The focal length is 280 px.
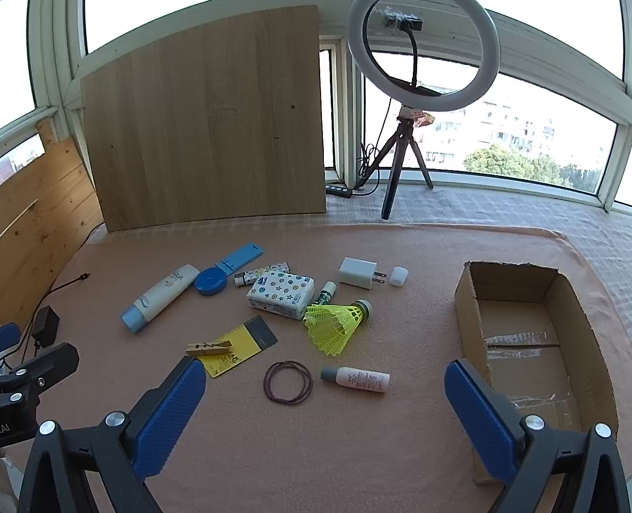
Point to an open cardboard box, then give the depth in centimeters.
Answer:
[535, 350], 27.3 centimeters

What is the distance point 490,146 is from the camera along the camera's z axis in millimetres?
602

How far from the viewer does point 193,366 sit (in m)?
0.094

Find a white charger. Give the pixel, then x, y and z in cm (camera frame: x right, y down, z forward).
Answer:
(360, 272), at (6.0, 2.2, 38.3)

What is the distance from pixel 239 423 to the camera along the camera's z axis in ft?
0.827

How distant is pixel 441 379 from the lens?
274 millimetres

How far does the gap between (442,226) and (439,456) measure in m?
0.402

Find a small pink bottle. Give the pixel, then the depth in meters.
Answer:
(356, 379), 0.270 meters

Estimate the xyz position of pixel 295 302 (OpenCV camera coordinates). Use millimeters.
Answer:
(-26, 55, 343)

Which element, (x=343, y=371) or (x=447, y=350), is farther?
(x=447, y=350)

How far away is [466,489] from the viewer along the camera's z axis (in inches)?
6.78

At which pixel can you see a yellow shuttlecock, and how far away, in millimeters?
(336, 321), 296 millimeters

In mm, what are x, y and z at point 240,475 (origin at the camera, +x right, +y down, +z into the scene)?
(-76, 209, 207)

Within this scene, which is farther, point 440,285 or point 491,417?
point 440,285

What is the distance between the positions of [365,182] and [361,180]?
0.034 ft

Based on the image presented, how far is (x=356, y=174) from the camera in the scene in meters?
0.616

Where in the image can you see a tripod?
(398, 147)

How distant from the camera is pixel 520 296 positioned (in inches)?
13.04

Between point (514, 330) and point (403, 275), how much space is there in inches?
7.04

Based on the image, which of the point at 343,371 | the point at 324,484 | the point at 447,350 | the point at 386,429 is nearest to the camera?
the point at 324,484

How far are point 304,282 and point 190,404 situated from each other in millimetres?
285

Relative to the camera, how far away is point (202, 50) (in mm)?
396

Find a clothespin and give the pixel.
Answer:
(210,347)
